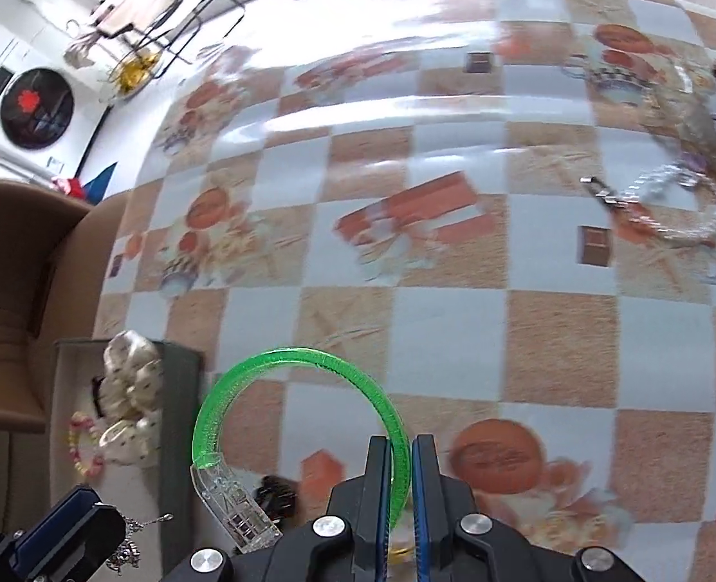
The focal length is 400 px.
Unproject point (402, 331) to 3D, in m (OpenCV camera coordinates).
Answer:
(0.026, 0.024, 0.230)

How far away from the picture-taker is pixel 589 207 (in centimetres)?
21.0

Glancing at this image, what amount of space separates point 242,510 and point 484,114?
28.0cm

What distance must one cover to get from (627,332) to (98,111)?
8.985 ft

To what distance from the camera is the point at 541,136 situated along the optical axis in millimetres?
237

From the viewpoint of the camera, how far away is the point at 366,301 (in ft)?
0.804

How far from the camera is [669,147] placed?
19.9 centimetres

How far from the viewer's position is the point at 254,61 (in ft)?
1.249

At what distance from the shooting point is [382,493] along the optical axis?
88mm

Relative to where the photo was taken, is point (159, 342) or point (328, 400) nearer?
point (328, 400)

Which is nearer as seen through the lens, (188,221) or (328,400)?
(328,400)

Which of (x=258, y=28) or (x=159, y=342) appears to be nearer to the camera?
(x=159, y=342)

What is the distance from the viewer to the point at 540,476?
0.576 feet

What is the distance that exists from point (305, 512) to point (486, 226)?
210 millimetres

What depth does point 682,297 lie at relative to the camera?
173 mm

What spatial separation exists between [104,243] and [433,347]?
2.169 ft

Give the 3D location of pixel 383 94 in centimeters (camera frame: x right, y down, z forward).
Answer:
(1.7, -16.1, 29.6)

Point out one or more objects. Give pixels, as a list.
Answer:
- clear bracelet (679, 206)
- green translucent bangle (305, 358)
- chain (128, 544)
